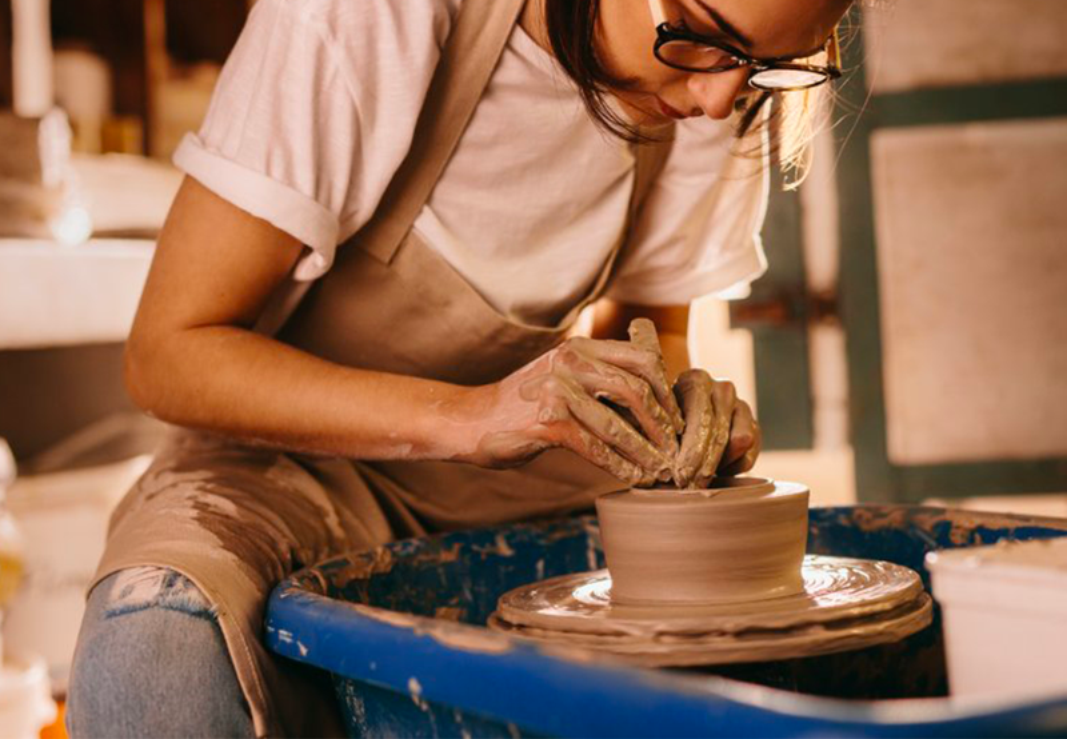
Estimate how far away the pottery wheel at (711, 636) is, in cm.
98.0
